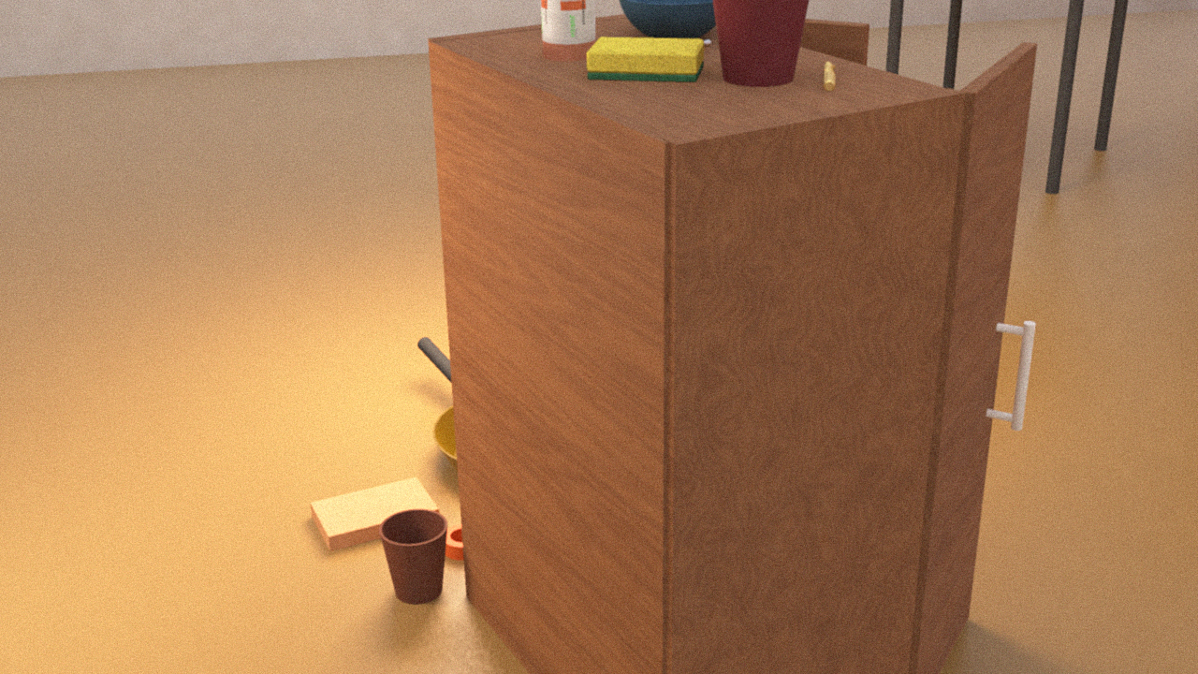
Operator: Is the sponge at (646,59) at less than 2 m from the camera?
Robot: Yes.
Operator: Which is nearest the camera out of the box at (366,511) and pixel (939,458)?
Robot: Pixel (939,458).
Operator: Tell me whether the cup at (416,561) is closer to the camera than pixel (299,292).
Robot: Yes.
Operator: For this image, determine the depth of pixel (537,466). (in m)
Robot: Close to 1.25 m.
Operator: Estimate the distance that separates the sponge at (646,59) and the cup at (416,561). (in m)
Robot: Roughly 0.66 m in a straight line.
